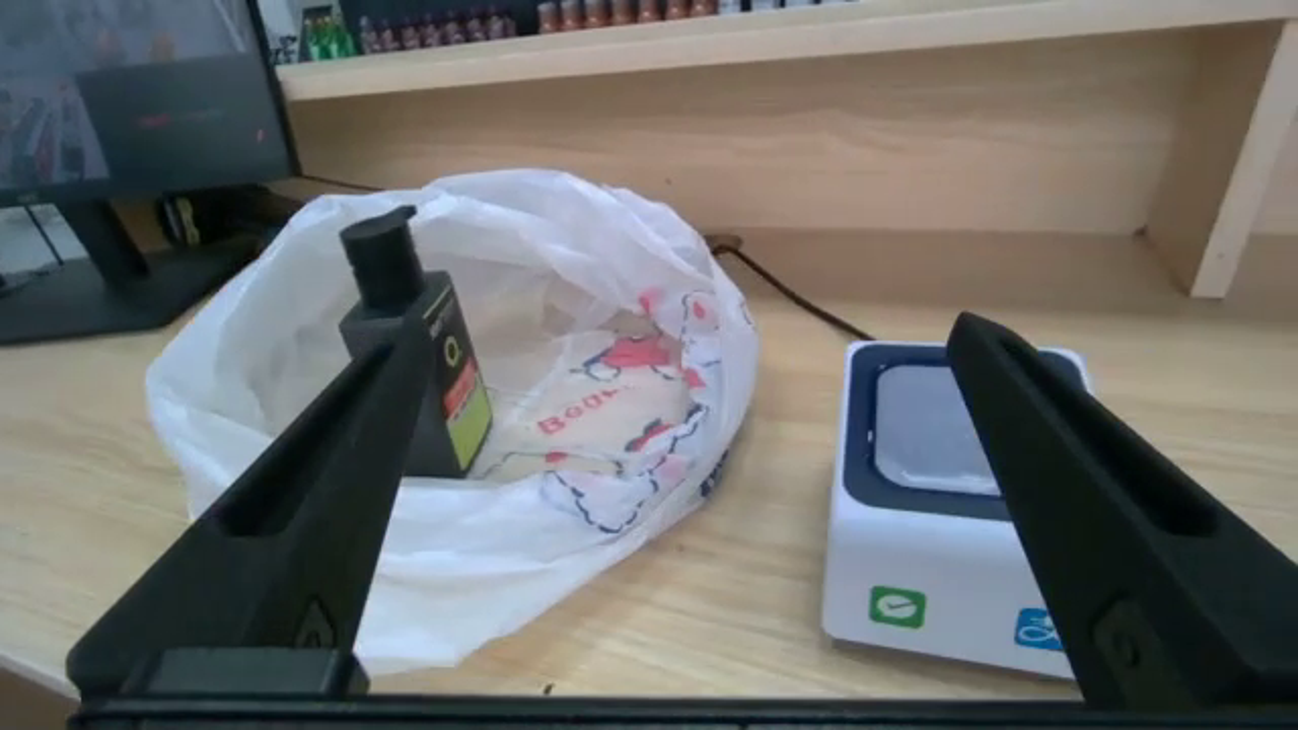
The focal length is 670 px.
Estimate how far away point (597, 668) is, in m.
0.255
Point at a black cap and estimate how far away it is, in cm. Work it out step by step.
Pixel: (386, 266)
Endpoints: (355, 275), (415, 255)
Size in the image = √((415 - 355)² + (275 - 255)²) = 63 px
Real size ≈ 2.8 cm
Distance from the camera = focal length × real size / size in the image = 670 × 2.8 / 63 = 29.8 cm
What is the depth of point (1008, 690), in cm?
22.6
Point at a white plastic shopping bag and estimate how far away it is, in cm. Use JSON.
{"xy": [605, 313], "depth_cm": 46.1}
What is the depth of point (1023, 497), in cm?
9.4
